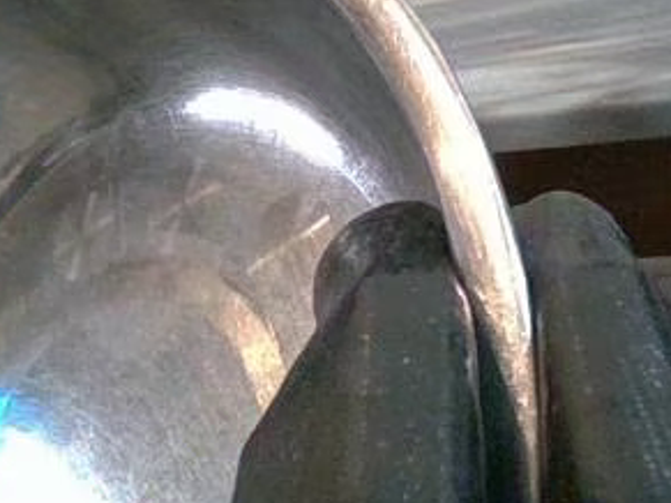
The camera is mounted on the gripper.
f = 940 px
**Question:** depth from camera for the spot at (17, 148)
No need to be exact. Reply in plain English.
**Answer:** That's 0.18 m.

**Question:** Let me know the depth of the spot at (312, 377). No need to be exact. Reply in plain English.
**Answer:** The depth is 0.07 m.

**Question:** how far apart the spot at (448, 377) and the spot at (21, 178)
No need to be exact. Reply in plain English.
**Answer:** ~0.13 m

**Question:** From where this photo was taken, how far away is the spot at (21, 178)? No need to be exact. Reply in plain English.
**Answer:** The depth is 0.18 m.

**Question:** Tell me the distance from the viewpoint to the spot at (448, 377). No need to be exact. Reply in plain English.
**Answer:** It's 0.07 m away.

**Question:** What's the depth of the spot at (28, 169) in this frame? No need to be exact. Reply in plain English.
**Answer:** Estimated at 0.18 m.

